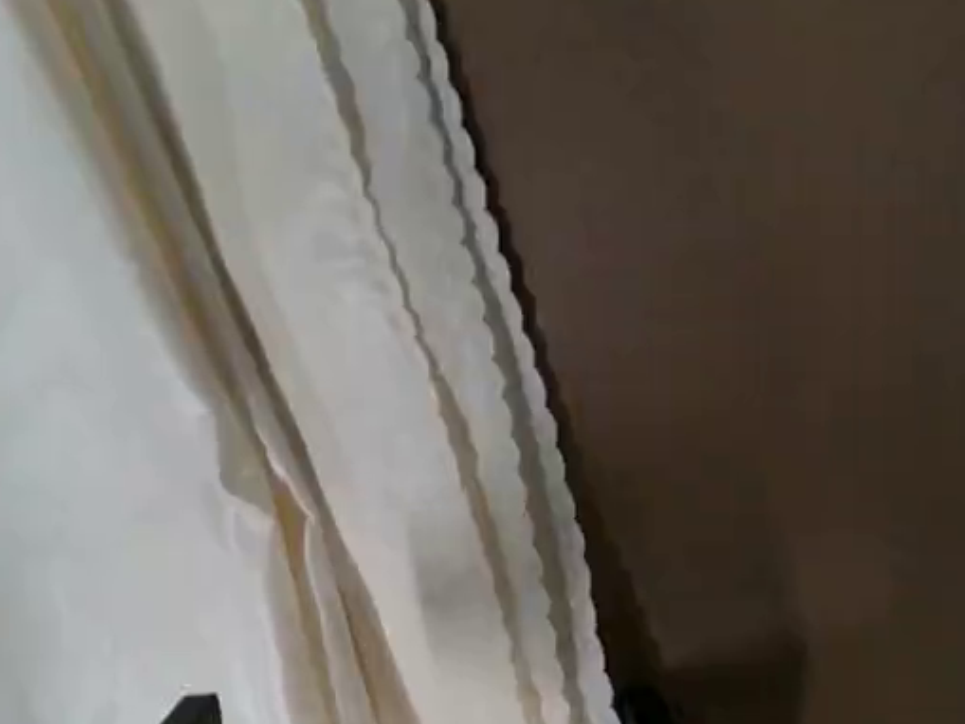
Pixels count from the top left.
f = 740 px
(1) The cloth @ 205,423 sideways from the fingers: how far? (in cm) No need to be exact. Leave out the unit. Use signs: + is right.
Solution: -5
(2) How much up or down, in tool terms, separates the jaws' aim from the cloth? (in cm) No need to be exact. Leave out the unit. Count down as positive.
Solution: -6
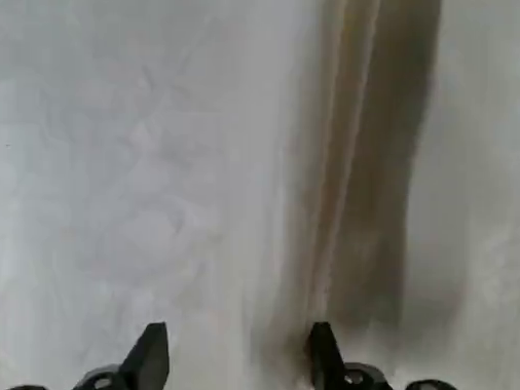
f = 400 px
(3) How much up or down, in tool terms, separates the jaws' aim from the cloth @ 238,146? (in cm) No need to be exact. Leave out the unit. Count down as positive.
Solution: -7
